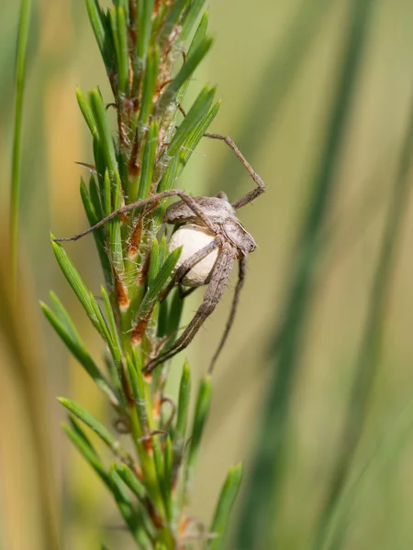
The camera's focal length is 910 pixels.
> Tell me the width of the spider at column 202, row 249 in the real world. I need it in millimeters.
roughly 28mm
